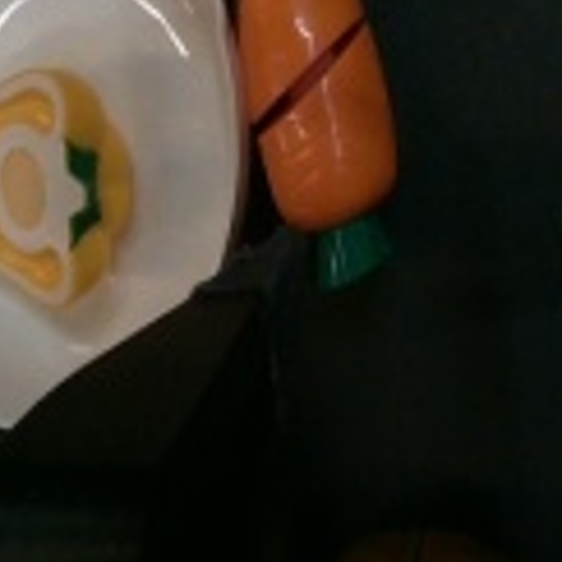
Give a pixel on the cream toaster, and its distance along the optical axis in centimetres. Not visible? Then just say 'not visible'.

not visible

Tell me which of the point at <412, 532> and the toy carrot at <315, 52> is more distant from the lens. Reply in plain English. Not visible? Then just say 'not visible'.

The point at <412, 532> sits farther back.

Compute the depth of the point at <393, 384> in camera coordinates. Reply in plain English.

About 21.4 cm.

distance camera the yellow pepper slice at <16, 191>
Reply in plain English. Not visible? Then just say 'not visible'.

Maybe 20.9 cm.

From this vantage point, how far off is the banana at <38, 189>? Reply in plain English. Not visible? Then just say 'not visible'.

not visible

